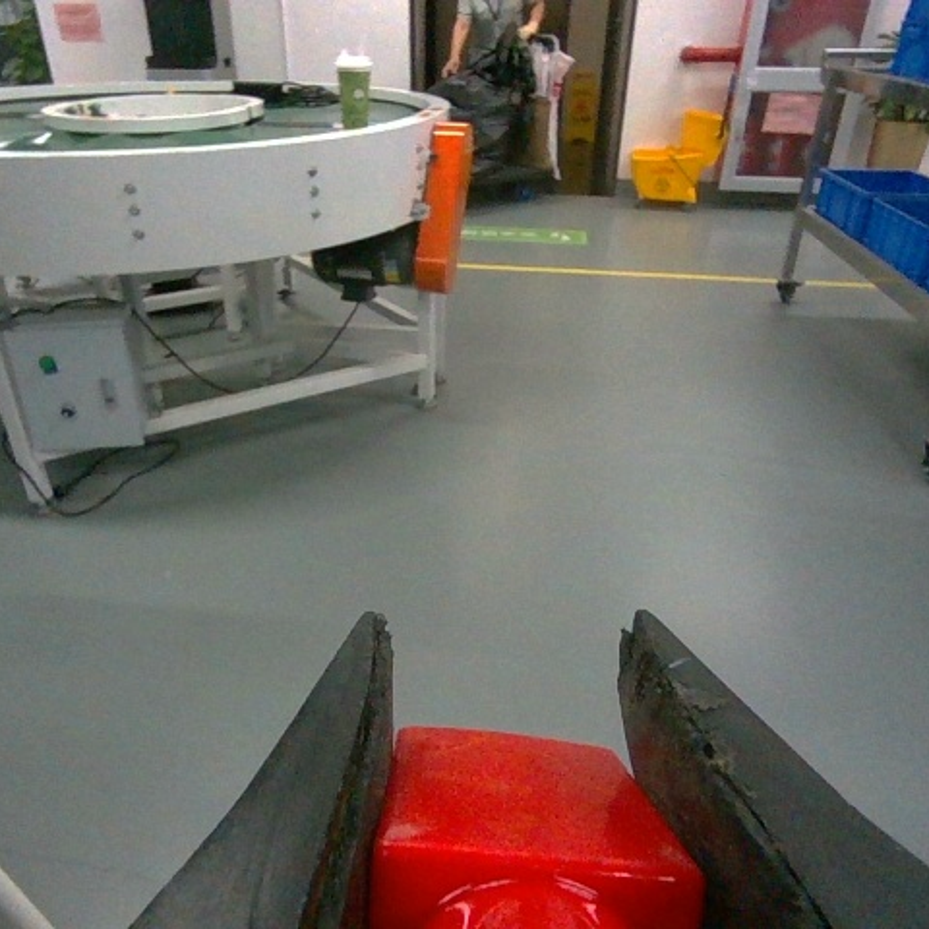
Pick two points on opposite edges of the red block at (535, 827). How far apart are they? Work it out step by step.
Real size ~ 3.1 cm
Edge pixels: (374, 827), (672, 827)
Size in pixels = 672 - 374 = 298 px
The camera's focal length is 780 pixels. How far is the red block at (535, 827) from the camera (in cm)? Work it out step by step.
Depth = focal length * real size / size in pixels = 780 * 3.1 / 298 = 8.1 cm
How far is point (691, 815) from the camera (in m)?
0.079
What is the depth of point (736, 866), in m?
0.071
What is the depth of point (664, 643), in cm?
9.0
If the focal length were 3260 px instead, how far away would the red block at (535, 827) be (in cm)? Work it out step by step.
Depth = focal length * real size / size in pixels = 3260 * 3.1 / 298 = 33.9 cm
